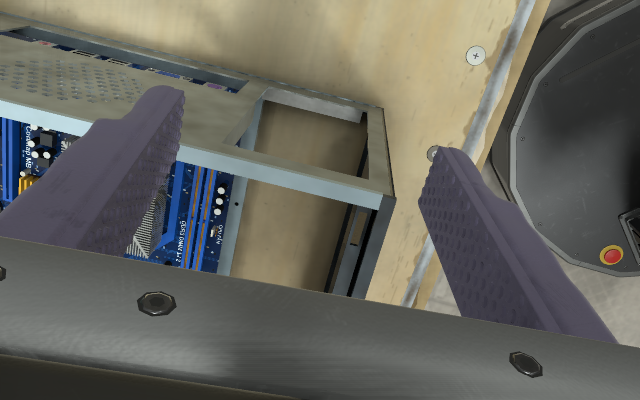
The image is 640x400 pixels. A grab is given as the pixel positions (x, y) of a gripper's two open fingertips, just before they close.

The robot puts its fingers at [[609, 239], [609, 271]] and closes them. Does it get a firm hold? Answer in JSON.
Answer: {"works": true}

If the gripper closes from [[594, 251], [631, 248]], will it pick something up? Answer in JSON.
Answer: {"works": false, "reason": "blocked"}

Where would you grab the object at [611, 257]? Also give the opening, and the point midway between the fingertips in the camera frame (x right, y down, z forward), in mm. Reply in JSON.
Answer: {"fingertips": [[611, 244], [611, 266]], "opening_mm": 55, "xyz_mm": [619, 118, 1133]}

